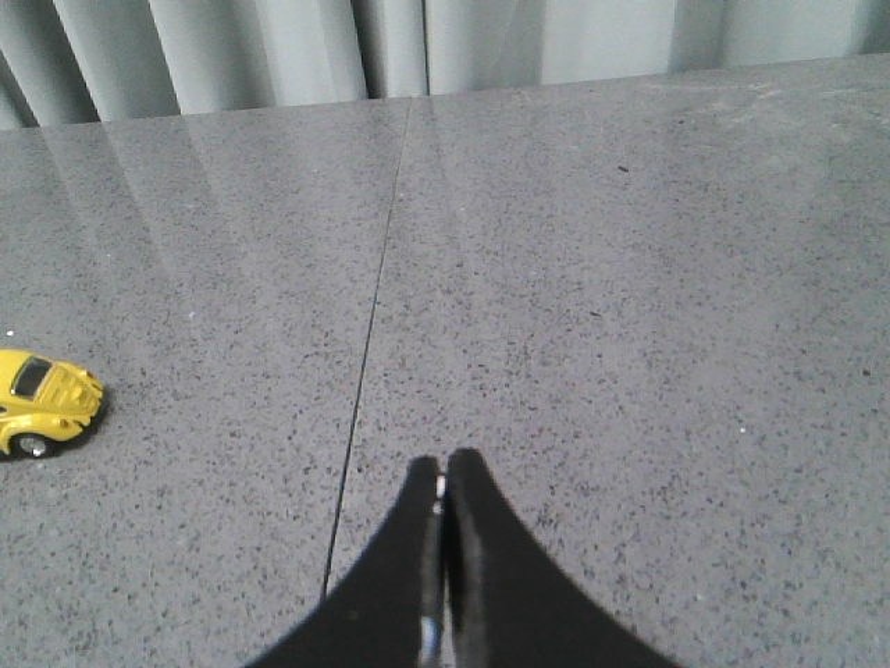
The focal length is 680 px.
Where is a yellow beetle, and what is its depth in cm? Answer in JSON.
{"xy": [50, 397], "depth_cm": 32.0}
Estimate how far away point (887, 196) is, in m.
0.431
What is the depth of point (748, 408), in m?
0.304
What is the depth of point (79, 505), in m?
0.298
